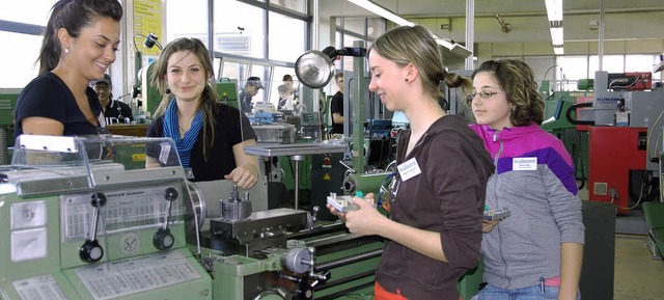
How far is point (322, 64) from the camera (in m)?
2.525
